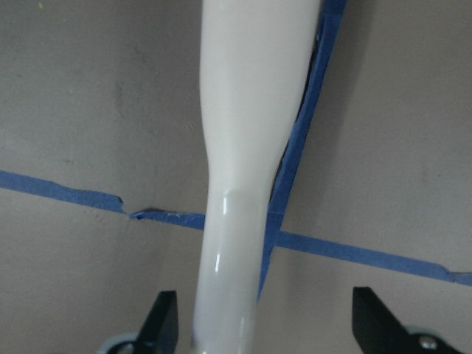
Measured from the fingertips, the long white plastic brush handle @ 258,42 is 4 in away.
